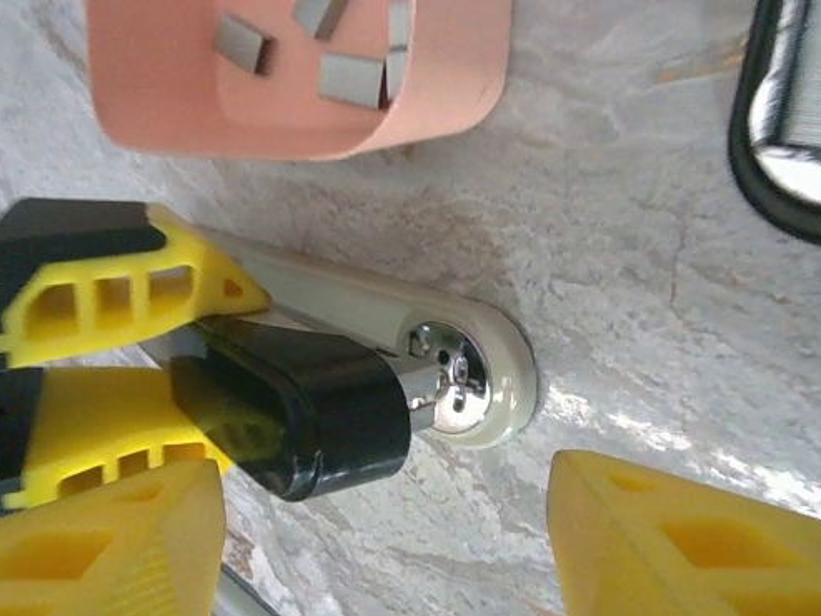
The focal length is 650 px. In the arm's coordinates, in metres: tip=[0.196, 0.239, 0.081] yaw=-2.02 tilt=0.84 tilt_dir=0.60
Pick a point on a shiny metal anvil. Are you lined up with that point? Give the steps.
Shiny metal anvil: pixel (457, 370)
Where the gripper would land if it went straight down: (601, 383)
Gap right in the image ~ -0.032 m
Gap up in the image ~ 0.000 m
Image right, in the arm's axes = (cos(yaw), sin(yaw)) = (cos(-2.02), sin(-2.02)) = (-0.434, -0.901)
Image up, in the arm's axes = (-sin(yaw), cos(yaw)) = (0.901, -0.434)
Move = gap right * image right + gap up * image up = -0.032 * (-0.434, -0.901) + 0.000 * (0.901, -0.434) = (0.014, 0.029) m
New position = tip + move = (0.196, 0.239) + (0.014, 0.029) = (0.210, 0.268) m
Distance to move = sqrt(0.014**2 + 0.029**2) = 0.032 m
Lined up (within 0.02 m)? 0.032 >= 0.02, so no
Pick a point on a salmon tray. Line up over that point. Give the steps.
Salmon tray: pixel (177, 40)
Where the gripper would land if it went straight down: (601, 383)
Gap right in the image ~ -0.135 m
Gap up in the image ~ 0.096 m
Image right, in the arm's axes = (cos(yaw), sin(yaw)) = (cos(-2.02), sin(-2.02)) = (-0.434, -0.901)
Image up, in the arm's axes = (-sin(yaw), cos(yaw)) = (0.901, -0.434)
Move = gap right * image right + gap up * image up = -0.135 * (-0.434, -0.901) + 0.096 * (0.901, -0.434) = (0.145, 0.080) m
New position = tip + move = (0.196, 0.239) + (0.145, 0.080) = (0.341, 0.319) m
Distance to move = sqrt(0.145**2 + 0.080**2) = 0.166 m
Lined up before the move (within 0.02 m)? 0.166 >= 0.02, so no
